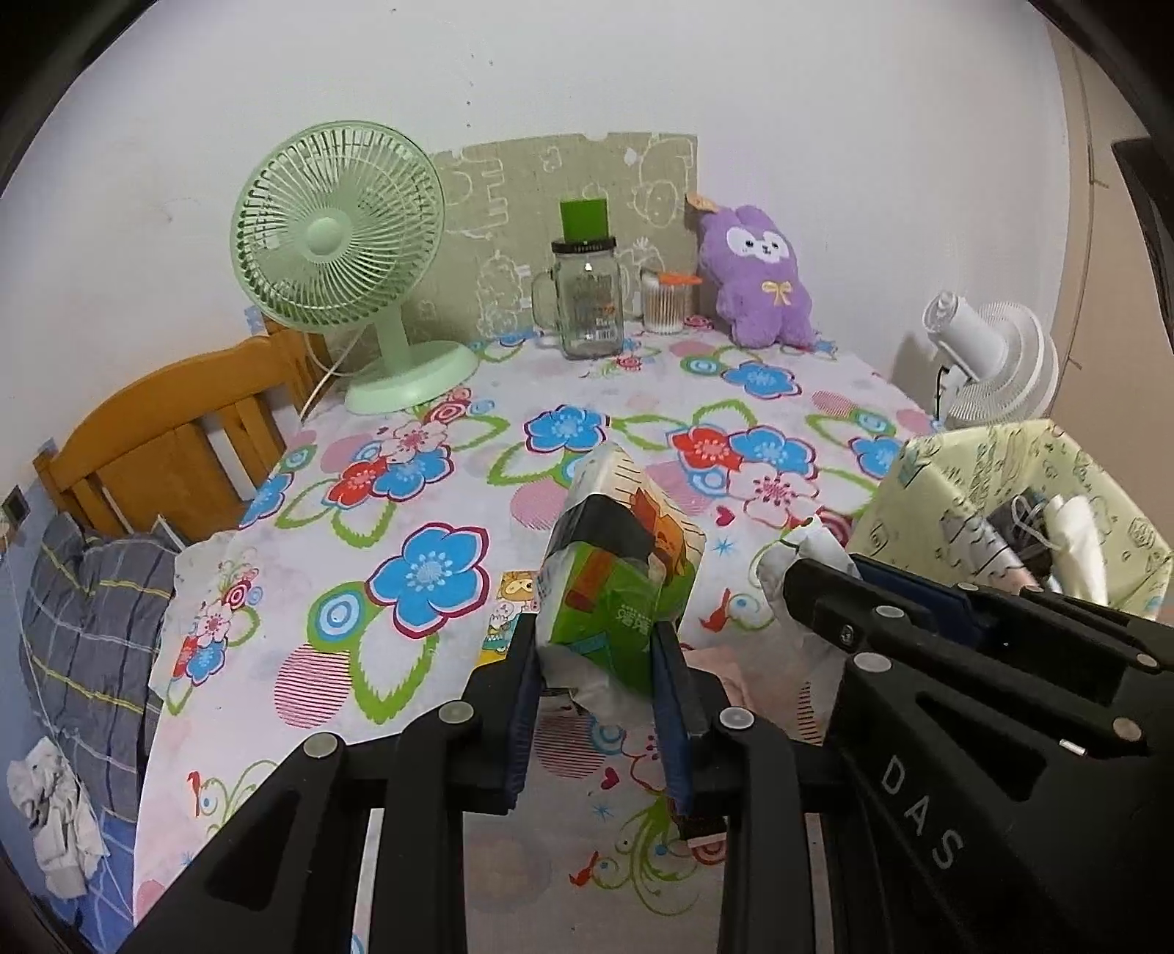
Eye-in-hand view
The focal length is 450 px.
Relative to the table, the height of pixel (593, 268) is 4.2 in.
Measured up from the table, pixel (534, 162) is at 9.6 in.
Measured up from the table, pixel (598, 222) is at 6.2 in.
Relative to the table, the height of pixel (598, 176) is 8.5 in.
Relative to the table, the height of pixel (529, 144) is 10.7 in.
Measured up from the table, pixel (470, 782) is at 4.9 in.
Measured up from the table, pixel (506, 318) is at 0.9 in.
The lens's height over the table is 7.9 in.
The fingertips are 3.5 in off the table.
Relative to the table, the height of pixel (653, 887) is 0.0 in.
